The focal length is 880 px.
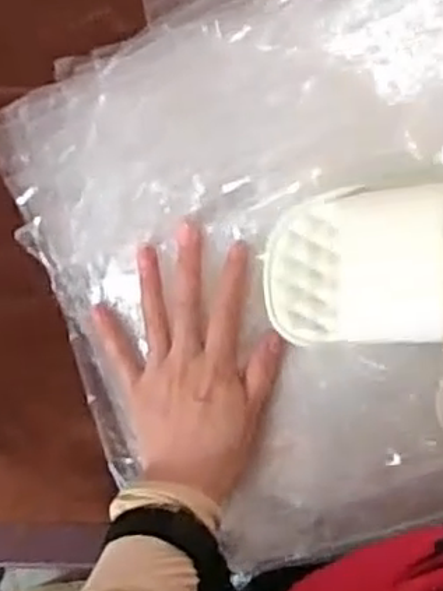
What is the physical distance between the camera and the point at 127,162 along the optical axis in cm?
58.6

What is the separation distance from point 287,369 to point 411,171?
0.15 meters

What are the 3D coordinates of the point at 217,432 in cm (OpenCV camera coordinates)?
(-0.3, 8.8, 56.0)

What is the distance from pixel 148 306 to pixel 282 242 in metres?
0.10

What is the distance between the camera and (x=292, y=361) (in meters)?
0.58

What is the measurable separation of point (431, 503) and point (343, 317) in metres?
0.13

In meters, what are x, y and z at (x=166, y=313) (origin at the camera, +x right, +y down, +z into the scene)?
(-0.036, 0.013, 0.590)

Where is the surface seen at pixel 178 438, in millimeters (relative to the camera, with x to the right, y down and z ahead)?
(-28, 92, 564)

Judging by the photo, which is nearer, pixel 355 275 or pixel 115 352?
pixel 355 275

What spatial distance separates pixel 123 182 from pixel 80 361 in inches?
4.93

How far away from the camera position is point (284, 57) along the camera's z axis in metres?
0.58

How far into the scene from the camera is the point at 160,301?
593 mm

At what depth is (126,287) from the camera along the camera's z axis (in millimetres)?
608

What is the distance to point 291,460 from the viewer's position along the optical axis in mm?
561

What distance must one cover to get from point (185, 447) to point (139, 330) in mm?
90

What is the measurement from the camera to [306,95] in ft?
1.91

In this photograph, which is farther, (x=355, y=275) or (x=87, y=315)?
(x=87, y=315)

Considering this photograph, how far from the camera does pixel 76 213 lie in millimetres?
592

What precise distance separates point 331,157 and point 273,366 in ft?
0.46

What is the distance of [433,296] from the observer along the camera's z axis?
534mm
